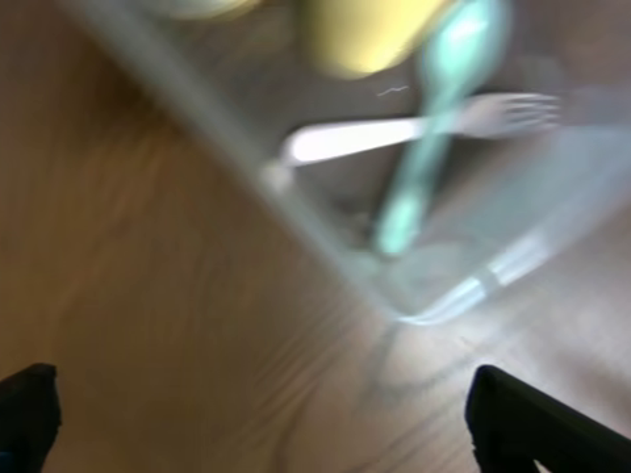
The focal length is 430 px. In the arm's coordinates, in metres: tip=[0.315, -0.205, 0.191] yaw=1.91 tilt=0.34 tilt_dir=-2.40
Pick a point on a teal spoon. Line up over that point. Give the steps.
Teal spoon: pixel (466, 47)
Going straight down, the gripper lands at: (295, 245)
Gap right in the image ~ 0.102 m
Gap up in the image ~ 0.126 m
Image right, in the arm's axes = (cos(yaw), sin(yaw)) = (cos(1.91), sin(1.91)) = (-0.333, 0.943)
Image up, in the arm's axes = (-sin(yaw), cos(yaw)) = (-0.943, -0.333)
Move = gap right * image right + gap up * image up = 0.102 * (-0.333, 0.943) + 0.126 * (-0.943, -0.333) = (-0.153, 0.054) m
Goal = tip + move = (0.315, -0.205) + (-0.153, 0.054) = (0.162, -0.151) m
Distance to move = sqrt((-0.153)**2 + 0.054**2) = 0.162 m
Already lined up (within 0.02 m)? 0.162 >= 0.02, so no
